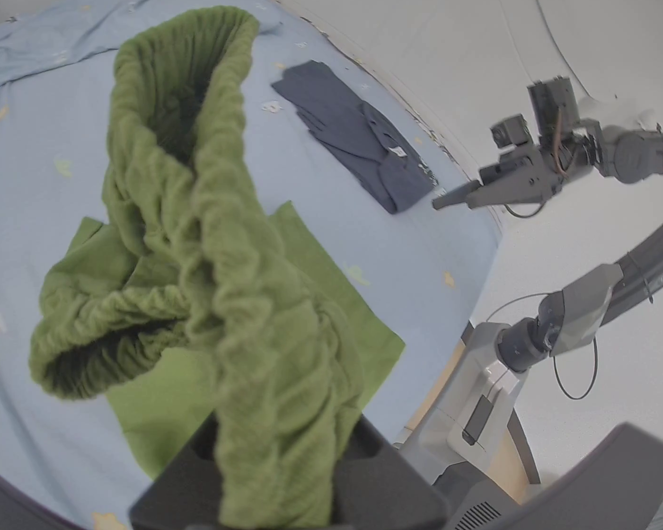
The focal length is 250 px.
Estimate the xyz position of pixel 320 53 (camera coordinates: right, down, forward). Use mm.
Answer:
(-7, -682, 629)

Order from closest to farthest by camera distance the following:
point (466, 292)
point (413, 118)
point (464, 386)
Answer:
point (464, 386)
point (466, 292)
point (413, 118)

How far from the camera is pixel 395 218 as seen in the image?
0.457 meters

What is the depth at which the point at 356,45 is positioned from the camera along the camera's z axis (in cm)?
72.1

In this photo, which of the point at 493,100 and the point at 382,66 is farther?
the point at 382,66

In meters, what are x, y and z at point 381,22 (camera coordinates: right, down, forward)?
(0.219, -0.827, 0.617)

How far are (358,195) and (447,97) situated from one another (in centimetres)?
57.1

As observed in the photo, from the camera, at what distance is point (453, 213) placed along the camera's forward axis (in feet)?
1.893

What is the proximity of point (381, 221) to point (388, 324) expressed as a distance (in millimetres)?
180

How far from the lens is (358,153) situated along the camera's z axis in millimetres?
468

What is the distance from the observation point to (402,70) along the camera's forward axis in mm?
691

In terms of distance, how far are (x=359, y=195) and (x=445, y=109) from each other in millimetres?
558

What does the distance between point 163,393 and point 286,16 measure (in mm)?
1195

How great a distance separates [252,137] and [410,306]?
0.381 metres

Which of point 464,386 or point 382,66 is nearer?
point 464,386

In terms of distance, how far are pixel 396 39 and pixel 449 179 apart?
0.524 meters

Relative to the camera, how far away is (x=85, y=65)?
232 millimetres

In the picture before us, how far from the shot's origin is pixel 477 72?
557mm

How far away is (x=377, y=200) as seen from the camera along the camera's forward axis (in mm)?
449

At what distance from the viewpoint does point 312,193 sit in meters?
0.381

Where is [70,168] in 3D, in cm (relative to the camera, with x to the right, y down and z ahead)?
(-34.4, -12.3, 19.5)

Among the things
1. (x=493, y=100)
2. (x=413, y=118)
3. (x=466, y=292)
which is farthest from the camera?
(x=413, y=118)
